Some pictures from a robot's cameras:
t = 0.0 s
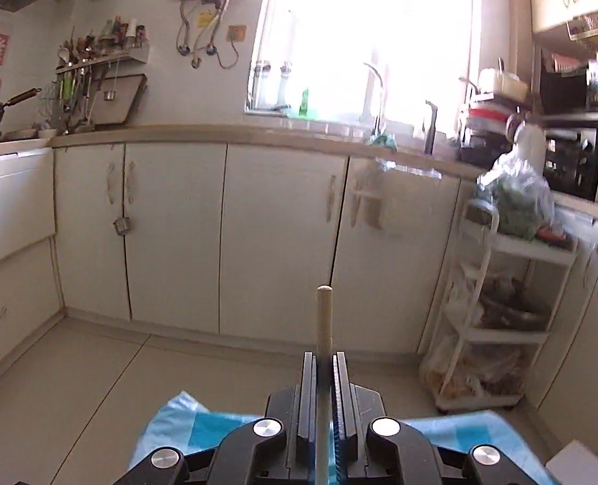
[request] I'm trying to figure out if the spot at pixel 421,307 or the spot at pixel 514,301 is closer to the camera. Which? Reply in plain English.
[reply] I'd say the spot at pixel 514,301.
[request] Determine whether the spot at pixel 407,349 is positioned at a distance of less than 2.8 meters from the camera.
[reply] Yep
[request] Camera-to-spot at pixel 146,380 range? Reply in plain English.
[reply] About 0.940 meters.
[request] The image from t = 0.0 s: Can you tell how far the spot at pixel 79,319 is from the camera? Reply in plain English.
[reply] Approximately 1.169 meters.
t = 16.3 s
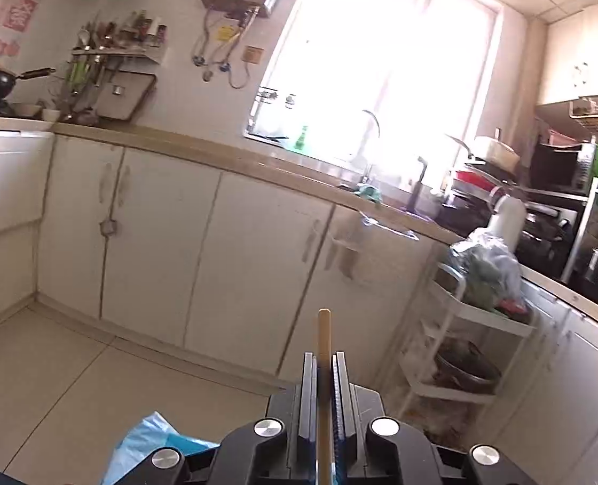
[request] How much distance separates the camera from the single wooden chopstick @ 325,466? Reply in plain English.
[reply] Close to 0.098 meters.
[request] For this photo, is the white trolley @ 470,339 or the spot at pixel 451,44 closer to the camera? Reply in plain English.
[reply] It looks like the white trolley @ 470,339 is nearer.
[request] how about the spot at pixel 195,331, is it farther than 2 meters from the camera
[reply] Nope
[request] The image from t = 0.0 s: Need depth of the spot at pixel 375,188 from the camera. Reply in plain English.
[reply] About 0.881 meters.
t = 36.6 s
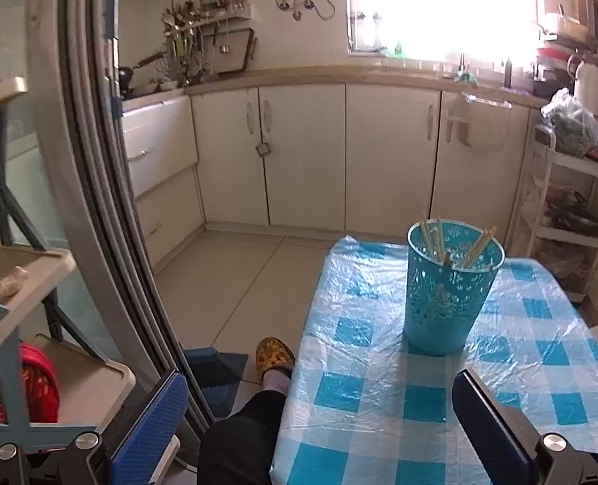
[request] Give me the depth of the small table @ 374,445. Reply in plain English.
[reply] Approximately 0.306 meters.
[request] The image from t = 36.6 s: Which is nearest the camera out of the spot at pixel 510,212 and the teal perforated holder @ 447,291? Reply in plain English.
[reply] Closer: the teal perforated holder @ 447,291
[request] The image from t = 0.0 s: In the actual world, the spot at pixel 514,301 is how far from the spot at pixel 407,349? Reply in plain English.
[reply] Close to 0.446 meters.
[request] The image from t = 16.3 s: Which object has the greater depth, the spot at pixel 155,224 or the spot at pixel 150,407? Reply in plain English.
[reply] The spot at pixel 155,224 sits farther back.
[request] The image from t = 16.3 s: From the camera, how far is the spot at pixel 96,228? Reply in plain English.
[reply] The spot at pixel 96,228 sits about 1.020 meters away.
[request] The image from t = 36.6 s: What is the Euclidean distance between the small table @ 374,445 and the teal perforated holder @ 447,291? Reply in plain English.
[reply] I get 0.201 meters.
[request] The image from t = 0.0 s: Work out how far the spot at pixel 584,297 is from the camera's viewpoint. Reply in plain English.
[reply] The spot at pixel 584,297 sits about 0.688 meters away.
